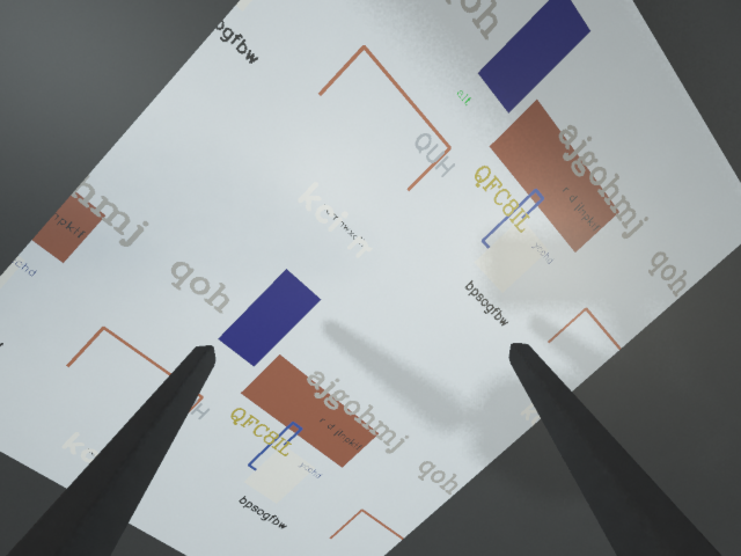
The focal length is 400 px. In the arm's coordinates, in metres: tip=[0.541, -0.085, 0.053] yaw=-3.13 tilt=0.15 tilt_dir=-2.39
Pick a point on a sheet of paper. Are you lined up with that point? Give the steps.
Sheet of paper: pixel (360, 258)
Going straight down, the gripper lands at: (347, 287)
Error right in the image ≈ 0.006 m
Error up in the image ≈ 0.012 m
Image right, in the arm's axes = (cos(yaw), sin(yaw)) = (cos(-3.13), sin(-3.13)) = (-1.000, -0.012)
Image up, in the arm's axes = (-sin(yaw), cos(yaw)) = (0.012, -1.000)
Move = error right × image right + error up × image up = 0.006 × (-1.000, -0.012) + 0.012 × (0.012, -1.000) = (-0.006, -0.012) m
Goal = tip + move = (0.541, -0.085) + (-0.006, -0.012) = (0.535, -0.097) m
Length of the move = √((-0.006)² + (-0.012)²) = 0.013 m
Lined up (within 0.02 m)? 0.013 < 0.02, so yes
